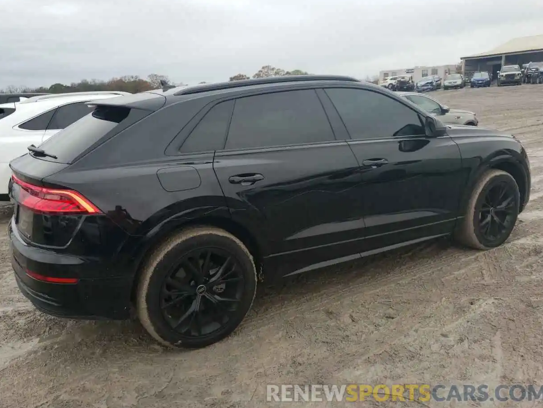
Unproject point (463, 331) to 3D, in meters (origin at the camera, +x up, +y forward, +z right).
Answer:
(-0.88, 3.15, 1.33)

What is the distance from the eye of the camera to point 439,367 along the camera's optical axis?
2776mm

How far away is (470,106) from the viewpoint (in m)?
23.9

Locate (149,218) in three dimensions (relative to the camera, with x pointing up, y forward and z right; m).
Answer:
(-0.09, 2.77, -0.73)

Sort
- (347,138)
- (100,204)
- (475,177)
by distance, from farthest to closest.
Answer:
(475,177), (347,138), (100,204)

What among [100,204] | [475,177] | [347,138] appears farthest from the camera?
[475,177]

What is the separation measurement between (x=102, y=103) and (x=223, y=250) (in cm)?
140

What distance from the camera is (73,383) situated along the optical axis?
2.79 meters

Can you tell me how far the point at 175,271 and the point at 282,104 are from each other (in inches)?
57.9

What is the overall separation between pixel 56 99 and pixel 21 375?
4659 millimetres

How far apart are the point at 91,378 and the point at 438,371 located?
212 cm

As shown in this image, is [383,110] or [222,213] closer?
[222,213]

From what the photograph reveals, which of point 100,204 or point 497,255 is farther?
point 497,255

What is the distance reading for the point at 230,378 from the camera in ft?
9.16

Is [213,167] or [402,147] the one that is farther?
[402,147]

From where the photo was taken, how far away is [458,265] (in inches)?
167

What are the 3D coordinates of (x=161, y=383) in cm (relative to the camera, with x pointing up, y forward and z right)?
(-108, 276, -66)

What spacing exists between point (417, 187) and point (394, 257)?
0.92m

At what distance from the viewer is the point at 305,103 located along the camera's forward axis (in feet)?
11.6

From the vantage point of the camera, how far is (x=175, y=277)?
9.64 ft

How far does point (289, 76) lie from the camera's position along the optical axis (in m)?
3.74

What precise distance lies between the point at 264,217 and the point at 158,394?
1.28 m

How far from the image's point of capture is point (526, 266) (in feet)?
13.4
